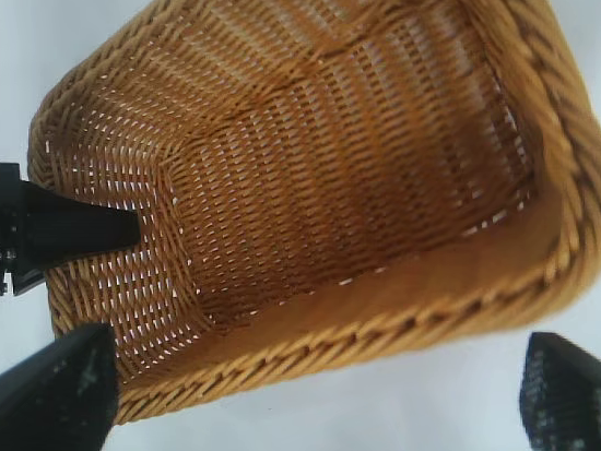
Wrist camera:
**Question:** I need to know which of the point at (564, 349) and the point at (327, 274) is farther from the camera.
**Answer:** the point at (327, 274)

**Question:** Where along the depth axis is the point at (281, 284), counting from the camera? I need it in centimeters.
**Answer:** approx. 36cm

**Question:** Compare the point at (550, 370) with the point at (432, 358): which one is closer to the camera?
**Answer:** the point at (550, 370)

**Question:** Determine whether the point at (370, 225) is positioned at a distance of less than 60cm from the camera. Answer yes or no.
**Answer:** yes

